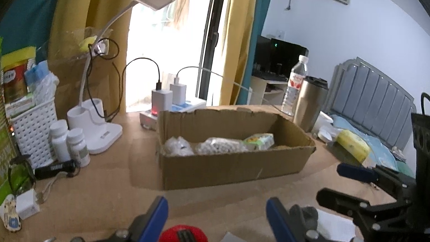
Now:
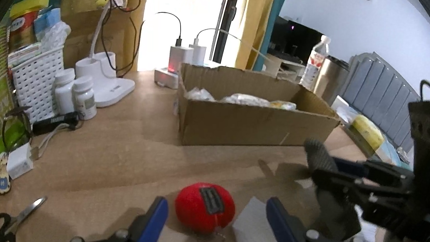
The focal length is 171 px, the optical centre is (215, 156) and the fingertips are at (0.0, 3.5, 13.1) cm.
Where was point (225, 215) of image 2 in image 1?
out of view
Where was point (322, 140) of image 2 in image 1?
[298, 169]
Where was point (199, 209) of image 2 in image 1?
out of view
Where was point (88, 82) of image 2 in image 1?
[79, 135]
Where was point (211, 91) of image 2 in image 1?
[188, 136]
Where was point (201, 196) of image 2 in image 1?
[178, 237]
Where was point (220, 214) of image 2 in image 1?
out of view
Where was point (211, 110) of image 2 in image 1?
[184, 162]
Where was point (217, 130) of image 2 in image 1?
[193, 176]
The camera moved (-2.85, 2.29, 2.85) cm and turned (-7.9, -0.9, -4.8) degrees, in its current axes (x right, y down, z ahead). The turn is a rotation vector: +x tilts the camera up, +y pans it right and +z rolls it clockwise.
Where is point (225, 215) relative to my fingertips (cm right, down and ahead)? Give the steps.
Match in image 1: out of view, so can't triangulate
Estimated depth ≈ 12.9 cm
Right of the camera ≈ 0.8 cm
Down from the camera ≈ 4.7 cm
Offset = (right, down, depth) - fingertips = (0.8, 4.7, 12.9) - (0.0, 3.5, 13.1) = (0.8, 1.2, -0.2) cm
Between the fingers? maybe
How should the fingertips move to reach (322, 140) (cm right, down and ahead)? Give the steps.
Match in image 1: (298, 169)
Lens distortion: too large to triangulate
Estimated depth ≈ 26.5 cm
Right of the camera ≈ 19.3 cm
Down from the camera ≈ -2.9 cm
Offset = (right, down, depth) - fingertips = (19.3, -2.9, 26.5) - (0.0, 3.5, 13.1) = (19.3, -6.4, 13.4) cm
Between the fingers? no
